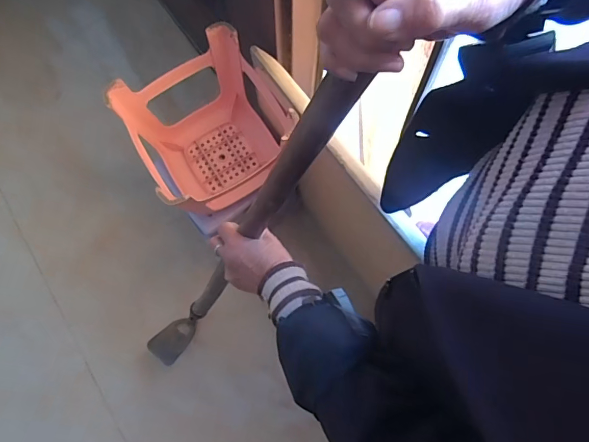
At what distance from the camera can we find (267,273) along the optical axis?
43.2 centimetres

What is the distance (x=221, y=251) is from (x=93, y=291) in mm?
810

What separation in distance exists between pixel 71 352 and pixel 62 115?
804 millimetres

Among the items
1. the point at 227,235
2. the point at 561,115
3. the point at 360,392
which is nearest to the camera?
the point at 561,115

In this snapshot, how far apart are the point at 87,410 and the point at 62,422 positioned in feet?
0.241

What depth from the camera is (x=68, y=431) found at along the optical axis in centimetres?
103.7

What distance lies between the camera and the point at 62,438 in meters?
1.031

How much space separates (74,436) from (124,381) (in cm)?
18.9

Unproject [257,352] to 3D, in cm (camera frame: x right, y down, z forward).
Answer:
(-10.3, 35.0, 108.1)

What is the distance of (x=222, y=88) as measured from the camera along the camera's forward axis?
2.910ft

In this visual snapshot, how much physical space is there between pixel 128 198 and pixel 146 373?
49.0 cm

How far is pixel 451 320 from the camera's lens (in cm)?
23.6

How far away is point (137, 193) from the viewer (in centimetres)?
115.7

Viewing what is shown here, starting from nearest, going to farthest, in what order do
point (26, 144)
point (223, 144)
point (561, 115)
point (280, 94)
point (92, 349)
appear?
point (561, 115) < point (280, 94) < point (223, 144) < point (92, 349) < point (26, 144)

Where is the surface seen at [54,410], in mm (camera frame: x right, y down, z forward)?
(-642, 505, 1041)

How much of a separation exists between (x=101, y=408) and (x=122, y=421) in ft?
0.216

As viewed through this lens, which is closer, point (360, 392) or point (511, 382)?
point (511, 382)

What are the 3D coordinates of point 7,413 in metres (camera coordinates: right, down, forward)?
(-0.773, 0.518, 1.041)

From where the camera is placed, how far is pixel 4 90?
1.291 meters

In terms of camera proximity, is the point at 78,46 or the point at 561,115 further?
the point at 78,46

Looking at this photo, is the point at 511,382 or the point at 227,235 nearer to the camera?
the point at 511,382

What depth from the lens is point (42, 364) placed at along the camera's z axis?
3.452 feet

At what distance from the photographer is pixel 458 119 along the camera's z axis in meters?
0.353
